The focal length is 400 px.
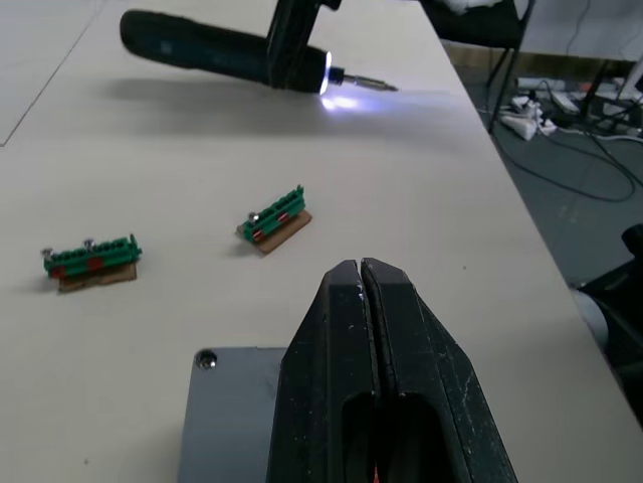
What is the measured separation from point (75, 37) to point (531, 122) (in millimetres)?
1498

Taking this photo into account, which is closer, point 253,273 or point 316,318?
point 316,318

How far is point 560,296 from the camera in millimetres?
244

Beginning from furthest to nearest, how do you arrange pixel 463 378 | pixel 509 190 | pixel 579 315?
pixel 509 190
pixel 579 315
pixel 463 378

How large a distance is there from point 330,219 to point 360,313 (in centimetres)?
20.2

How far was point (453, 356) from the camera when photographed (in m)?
0.065

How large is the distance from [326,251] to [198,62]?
213mm

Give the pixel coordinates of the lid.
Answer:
(227, 423)

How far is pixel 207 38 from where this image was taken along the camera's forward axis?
332mm

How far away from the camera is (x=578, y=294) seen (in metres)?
0.254

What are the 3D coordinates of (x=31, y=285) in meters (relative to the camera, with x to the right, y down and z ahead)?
(-0.165, 0.026, 0.223)

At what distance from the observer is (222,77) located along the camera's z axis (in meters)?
0.382

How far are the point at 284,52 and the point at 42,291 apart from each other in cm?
25.1

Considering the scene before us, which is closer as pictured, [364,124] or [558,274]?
[558,274]

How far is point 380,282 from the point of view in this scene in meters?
0.078

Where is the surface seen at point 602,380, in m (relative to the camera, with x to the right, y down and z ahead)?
(0.149, 0.075, 0.207)

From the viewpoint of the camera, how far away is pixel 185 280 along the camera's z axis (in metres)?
0.232

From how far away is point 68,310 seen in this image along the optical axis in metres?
0.214
